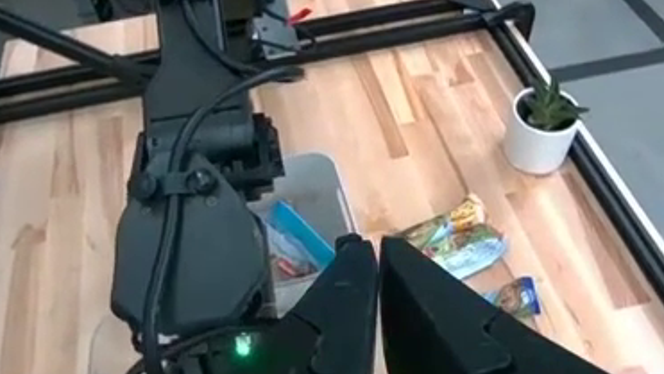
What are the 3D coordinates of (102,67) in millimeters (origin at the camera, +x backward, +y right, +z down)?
(-756, -300, -157)

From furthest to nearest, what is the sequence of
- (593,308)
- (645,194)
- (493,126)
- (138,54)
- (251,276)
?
(645,194), (138,54), (493,126), (593,308), (251,276)

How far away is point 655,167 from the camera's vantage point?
1751 millimetres

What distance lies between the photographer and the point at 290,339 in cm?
6.9

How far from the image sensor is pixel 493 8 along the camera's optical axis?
854 mm

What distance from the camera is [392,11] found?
86.9 cm

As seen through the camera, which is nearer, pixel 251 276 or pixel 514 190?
pixel 251 276

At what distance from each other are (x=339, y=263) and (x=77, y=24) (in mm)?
2409

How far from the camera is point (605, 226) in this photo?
2.105 feet

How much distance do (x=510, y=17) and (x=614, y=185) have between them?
1.008ft

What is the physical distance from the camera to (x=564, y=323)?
57.8cm

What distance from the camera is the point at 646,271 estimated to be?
1.973 ft

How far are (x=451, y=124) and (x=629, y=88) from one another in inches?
59.37

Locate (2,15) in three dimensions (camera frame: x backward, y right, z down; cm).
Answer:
(-67.7, -38.9, -20.3)

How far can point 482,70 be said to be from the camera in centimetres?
80.4

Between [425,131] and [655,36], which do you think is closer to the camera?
[425,131]

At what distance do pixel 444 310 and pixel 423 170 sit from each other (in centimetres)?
63.5

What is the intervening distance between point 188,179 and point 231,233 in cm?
3.5

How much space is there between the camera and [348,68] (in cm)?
82.1

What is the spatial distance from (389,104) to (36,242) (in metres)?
0.463

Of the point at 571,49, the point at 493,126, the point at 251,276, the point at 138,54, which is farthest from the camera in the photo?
the point at 571,49

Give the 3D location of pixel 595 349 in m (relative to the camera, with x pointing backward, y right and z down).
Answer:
(-0.560, 0.252, 0.155)

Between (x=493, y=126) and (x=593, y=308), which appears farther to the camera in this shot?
(x=493, y=126)
